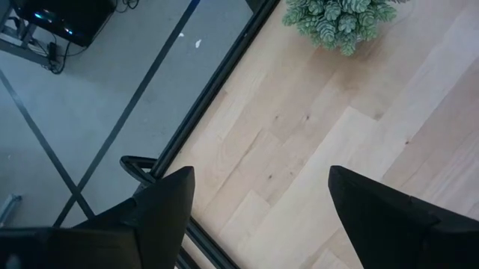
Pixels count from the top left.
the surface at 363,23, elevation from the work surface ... 0.091 metres.
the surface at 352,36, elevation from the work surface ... 0.075 metres.
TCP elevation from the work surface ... 0.279 metres.
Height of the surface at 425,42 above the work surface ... 0.000 metres.
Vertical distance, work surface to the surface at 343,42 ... 0.070 metres.
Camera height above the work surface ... 0.385 metres.
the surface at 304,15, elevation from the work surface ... 0.100 metres.
